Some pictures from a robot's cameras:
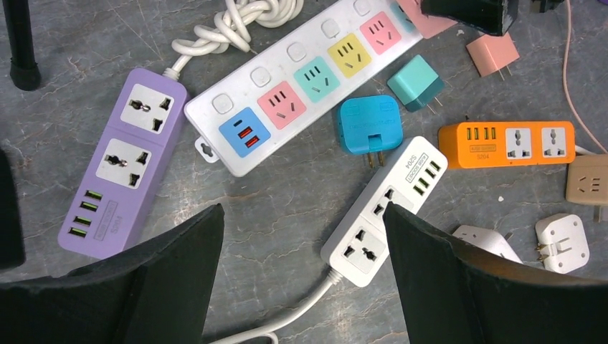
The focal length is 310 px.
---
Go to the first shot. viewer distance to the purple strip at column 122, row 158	25.2 centimetres
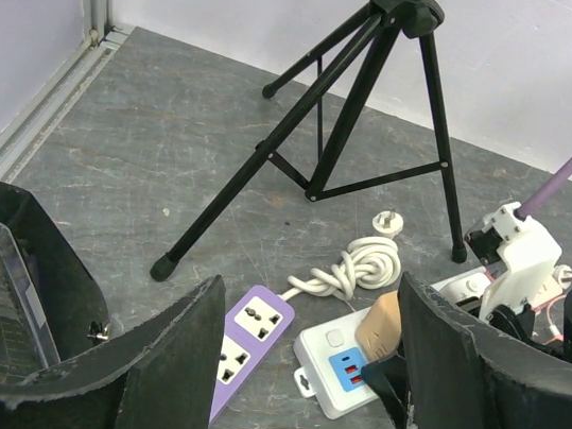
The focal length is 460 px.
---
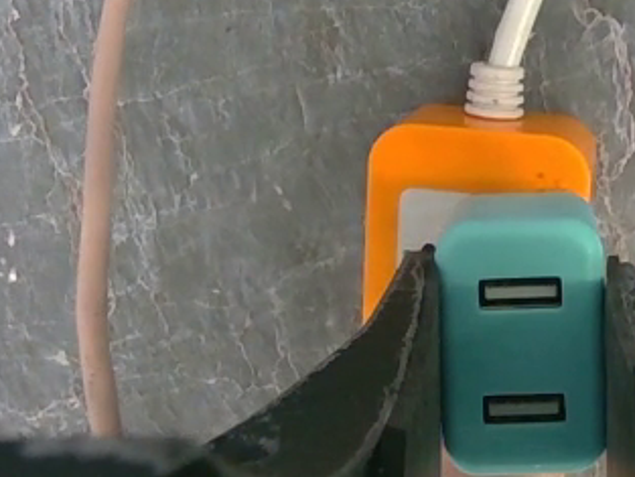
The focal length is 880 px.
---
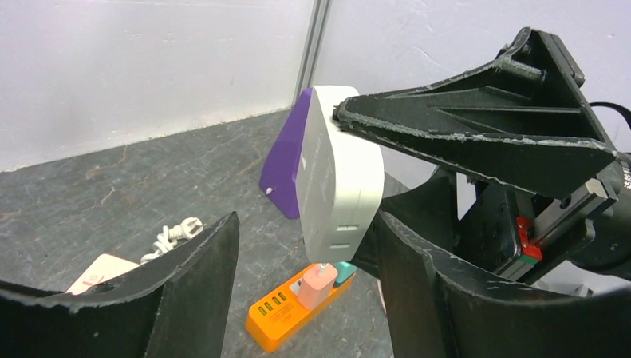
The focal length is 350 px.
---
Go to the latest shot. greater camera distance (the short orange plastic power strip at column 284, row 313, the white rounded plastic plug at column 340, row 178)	the short orange plastic power strip
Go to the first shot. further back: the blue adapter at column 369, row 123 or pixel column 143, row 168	the blue adapter at column 369, row 123
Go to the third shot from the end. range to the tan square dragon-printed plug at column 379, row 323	39.7 centimetres
